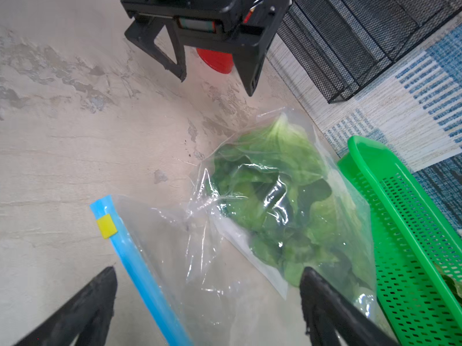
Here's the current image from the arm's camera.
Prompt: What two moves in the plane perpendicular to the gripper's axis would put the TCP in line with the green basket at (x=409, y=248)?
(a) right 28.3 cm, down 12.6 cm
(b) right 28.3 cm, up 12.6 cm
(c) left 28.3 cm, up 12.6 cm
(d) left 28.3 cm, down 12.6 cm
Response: (a) right 28.3 cm, down 12.6 cm

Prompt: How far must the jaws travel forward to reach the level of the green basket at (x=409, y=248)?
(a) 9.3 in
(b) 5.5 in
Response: (b) 5.5 in

